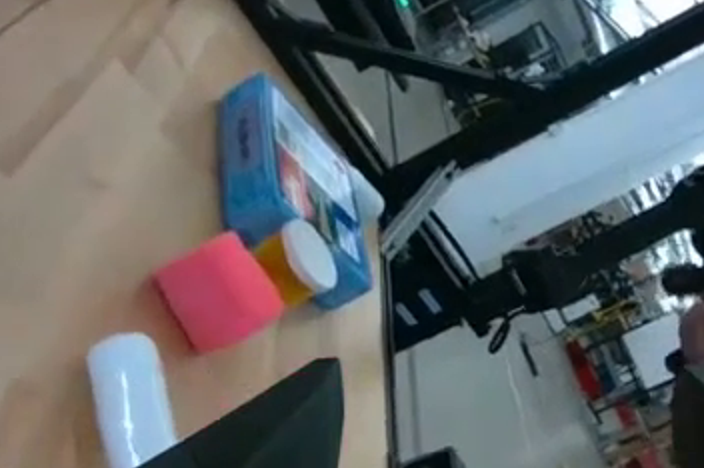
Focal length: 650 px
<question>how far do the fingers have to go forward to get to the blue first-aid box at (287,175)</question>
<answer>37.8 cm</answer>
<question>how far do the fingers have to go forward to get to the white cap at (309,251)</question>
<answer>29.5 cm</answer>
<question>how far do the fingers have to go forward to get to the small white tube at (127,369)</question>
<answer>16.0 cm</answer>
<question>Does the small white tube at (127,369) lie on the left-hand or right-hand side of the gripper?</question>
<answer>Left</answer>
